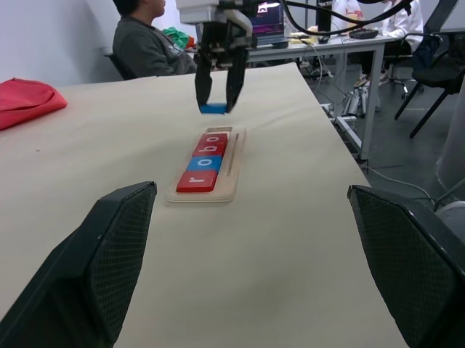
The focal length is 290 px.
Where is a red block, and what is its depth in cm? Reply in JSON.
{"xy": [194, 181], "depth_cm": 23.5}
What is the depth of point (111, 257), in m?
0.065
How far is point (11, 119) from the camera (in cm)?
48.6
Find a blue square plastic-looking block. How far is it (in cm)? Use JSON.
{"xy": [208, 162], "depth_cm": 26.4}
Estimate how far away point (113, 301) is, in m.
0.066
